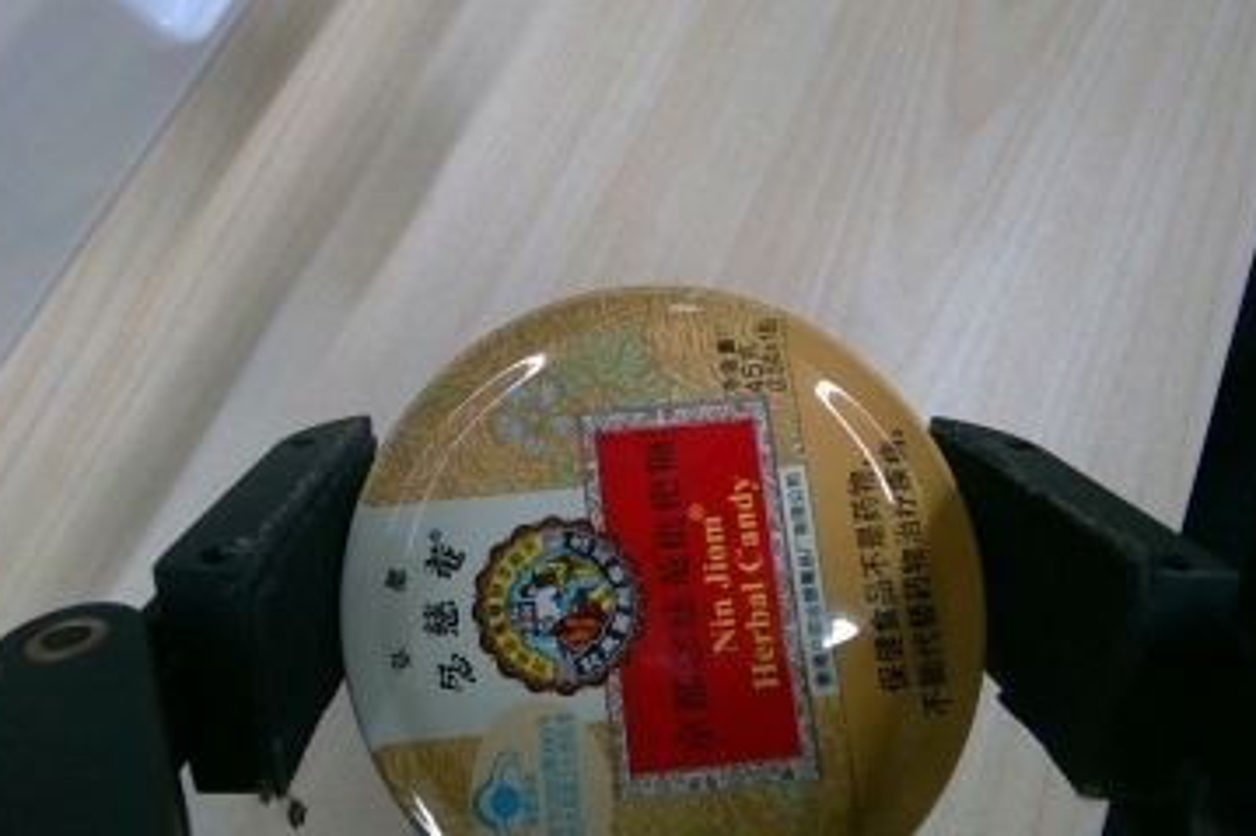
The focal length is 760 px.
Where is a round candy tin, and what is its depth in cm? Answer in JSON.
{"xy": [666, 585], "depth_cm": 7.6}
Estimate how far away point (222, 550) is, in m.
0.067
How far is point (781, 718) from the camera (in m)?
0.075
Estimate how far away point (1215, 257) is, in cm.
16.7
